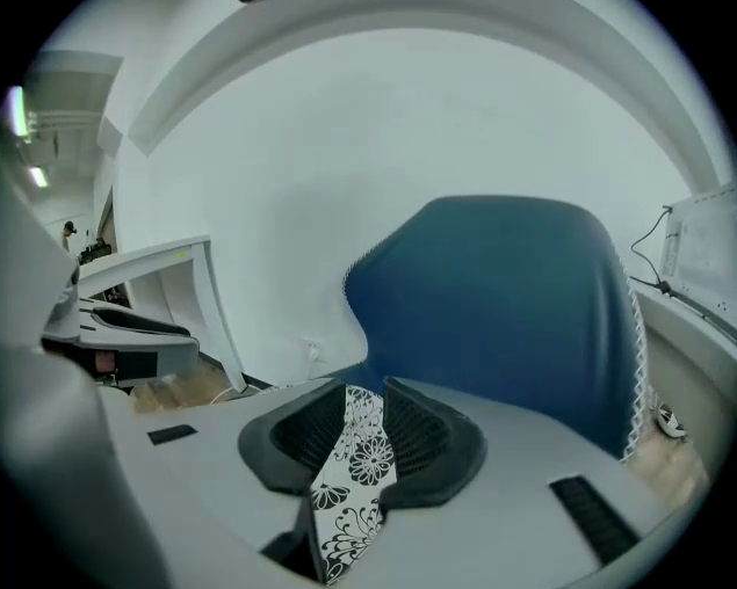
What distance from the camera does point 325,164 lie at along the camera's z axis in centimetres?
36.3

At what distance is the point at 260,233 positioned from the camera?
1.551 ft

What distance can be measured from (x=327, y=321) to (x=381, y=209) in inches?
13.74

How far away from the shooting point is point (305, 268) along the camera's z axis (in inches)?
18.74

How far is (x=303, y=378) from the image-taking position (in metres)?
0.661

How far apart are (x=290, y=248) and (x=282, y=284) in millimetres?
122

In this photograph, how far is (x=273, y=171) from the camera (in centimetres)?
39.4

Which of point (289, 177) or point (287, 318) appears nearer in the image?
point (289, 177)

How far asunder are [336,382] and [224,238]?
70.5cm

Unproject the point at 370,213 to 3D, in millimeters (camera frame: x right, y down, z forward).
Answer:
(5, -188, 387)

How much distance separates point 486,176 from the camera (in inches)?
11.77

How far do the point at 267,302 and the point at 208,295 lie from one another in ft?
1.167

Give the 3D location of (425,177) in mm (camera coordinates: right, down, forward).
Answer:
(124, -255, 331)

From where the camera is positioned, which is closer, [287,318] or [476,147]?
[476,147]

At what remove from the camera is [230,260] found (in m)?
0.546

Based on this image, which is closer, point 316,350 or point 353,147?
point 353,147

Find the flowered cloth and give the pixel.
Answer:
(351, 478)

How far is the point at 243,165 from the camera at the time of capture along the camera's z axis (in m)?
0.405
